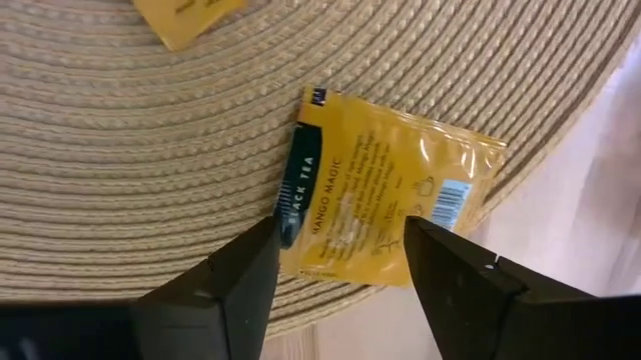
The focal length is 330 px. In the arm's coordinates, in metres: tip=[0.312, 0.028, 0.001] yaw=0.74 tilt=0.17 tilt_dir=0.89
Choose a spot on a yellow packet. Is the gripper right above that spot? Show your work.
Yellow packet: at (386, 165)
Going straight down, the gripper lands at: (347, 229)
Offset right in the picture ≈ 0.012 m
Offset up in the picture ≈ 0.022 m
Picture right, in the arm's axes = (cos(yaw), sin(yaw)) = (cos(0.74), sin(0.74)) = (0.738, 0.674)
Picture up, in the arm's axes = (-sin(yaw), cos(yaw)) = (-0.674, 0.738)
Move = offset right × picture right + offset up × picture up = 0.012 × (0.738, 0.674) + 0.022 × (-0.674, 0.738) = (-0.006, 0.024) m
Goal = tip + move = (0.312, 0.028) + (-0.006, 0.024) = (0.306, 0.052) m
Length of the move = √((-0.006)² + 0.024²) = 0.025 m
Lined up (within 0.02 m)? 0.025 ≥ 0.02, so no
